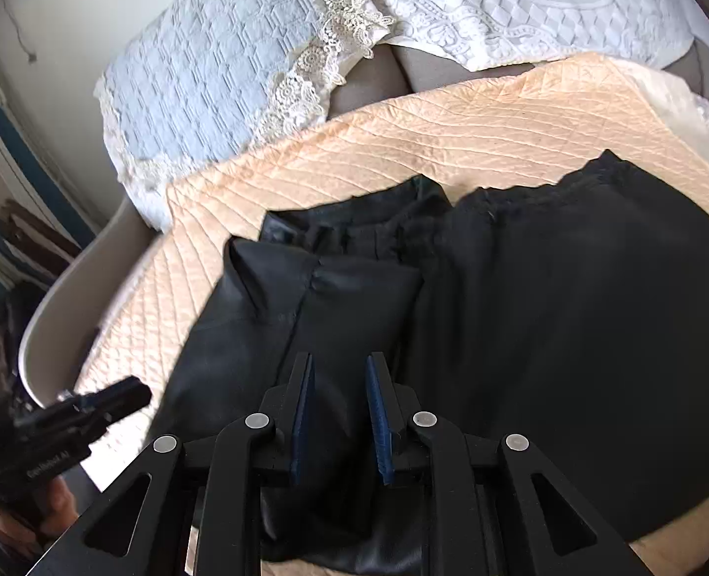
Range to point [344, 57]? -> about 38.1 centimeters
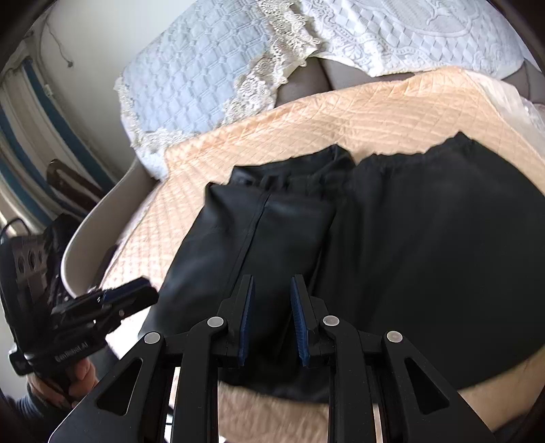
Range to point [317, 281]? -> about 15.5 centimeters
